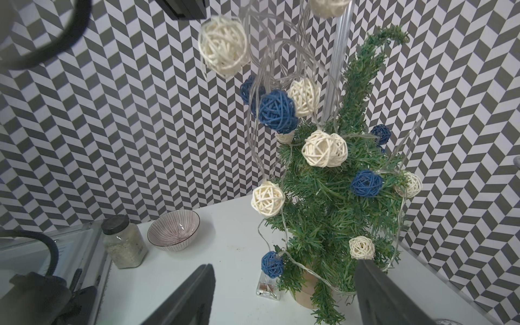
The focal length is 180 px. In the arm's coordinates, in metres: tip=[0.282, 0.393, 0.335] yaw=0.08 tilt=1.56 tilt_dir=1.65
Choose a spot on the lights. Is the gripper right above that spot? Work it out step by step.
Lights: pixel (324, 149)
Spot straight below the gripper: below the image
Gap right in the image ≈ 0.060 m
Gap up in the image ≈ 0.111 m
Image right, in the arm's axes = (cos(yaw), sin(yaw)) = (cos(0.08), sin(0.08)) = (0.997, 0.080)
Image up, in the arm's axes = (-sin(yaw), cos(yaw)) = (-0.080, 0.997)
Move = gap right × image right + gap up × image up = 0.060 × (0.997, 0.080) + 0.111 × (-0.080, 0.997) = (0.051, 0.115) m
New position = tip + move = (0.282, 0.393) + (0.051, 0.115) = (0.333, 0.508) m
Distance to move = √(0.051² + 0.115²) = 0.126 m
Lined up (within 0.02 m)? 0.126 ≥ 0.02, so no
